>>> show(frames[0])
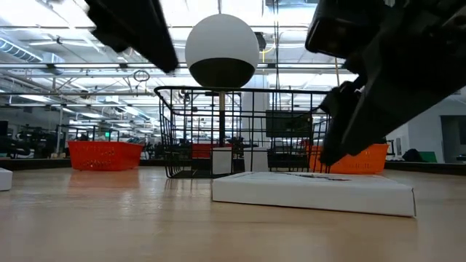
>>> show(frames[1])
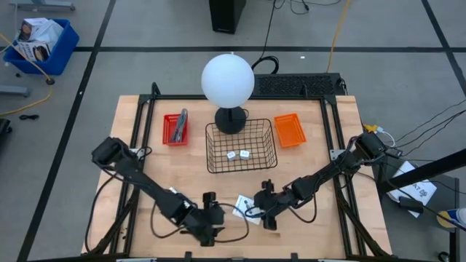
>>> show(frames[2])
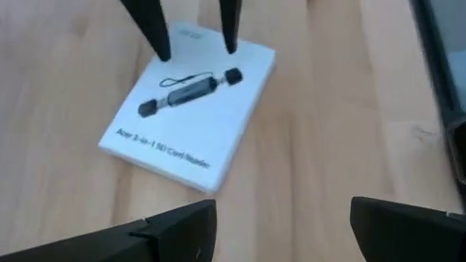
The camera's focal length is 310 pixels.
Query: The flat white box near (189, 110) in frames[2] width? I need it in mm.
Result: 84 millimetres.
